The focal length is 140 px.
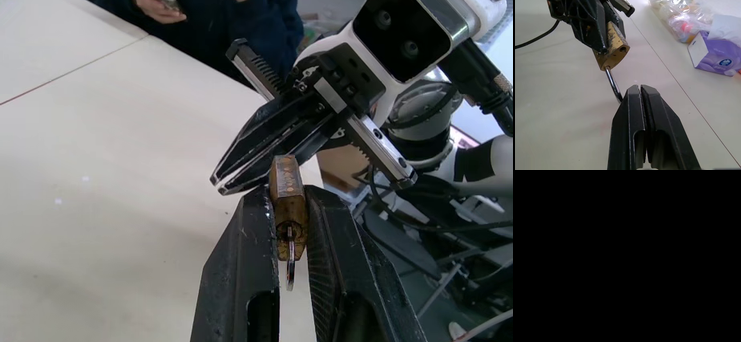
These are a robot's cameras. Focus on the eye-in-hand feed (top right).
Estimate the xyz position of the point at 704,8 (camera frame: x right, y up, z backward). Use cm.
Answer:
(27.7, 27.1, -49.1)

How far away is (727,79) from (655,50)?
0.655ft

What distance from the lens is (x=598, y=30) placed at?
3.67 inches

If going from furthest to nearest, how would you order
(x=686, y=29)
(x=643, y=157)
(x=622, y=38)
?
1. (x=686, y=29)
2. (x=622, y=38)
3. (x=643, y=157)

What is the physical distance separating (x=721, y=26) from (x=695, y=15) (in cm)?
15.9

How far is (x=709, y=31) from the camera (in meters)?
0.35

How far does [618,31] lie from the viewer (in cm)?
10.1

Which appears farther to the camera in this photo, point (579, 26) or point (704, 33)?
point (704, 33)

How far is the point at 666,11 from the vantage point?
460 mm

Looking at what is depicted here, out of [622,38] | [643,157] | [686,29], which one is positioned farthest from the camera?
[686,29]

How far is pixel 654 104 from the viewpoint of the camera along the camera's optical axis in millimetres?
70

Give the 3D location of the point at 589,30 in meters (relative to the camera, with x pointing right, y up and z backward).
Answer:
(-0.026, 0.038, -0.098)

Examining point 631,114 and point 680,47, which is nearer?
point 631,114

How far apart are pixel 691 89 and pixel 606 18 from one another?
261 millimetres

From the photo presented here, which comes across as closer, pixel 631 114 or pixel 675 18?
pixel 631 114

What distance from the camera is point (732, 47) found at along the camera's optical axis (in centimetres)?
32.3

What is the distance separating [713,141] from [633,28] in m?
0.35

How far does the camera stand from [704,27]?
34.7 cm

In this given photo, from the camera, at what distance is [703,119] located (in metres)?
0.26

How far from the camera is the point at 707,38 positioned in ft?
1.10

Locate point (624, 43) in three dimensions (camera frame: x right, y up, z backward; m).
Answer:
(-0.001, 0.028, -0.095)

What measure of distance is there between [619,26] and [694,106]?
0.24 metres
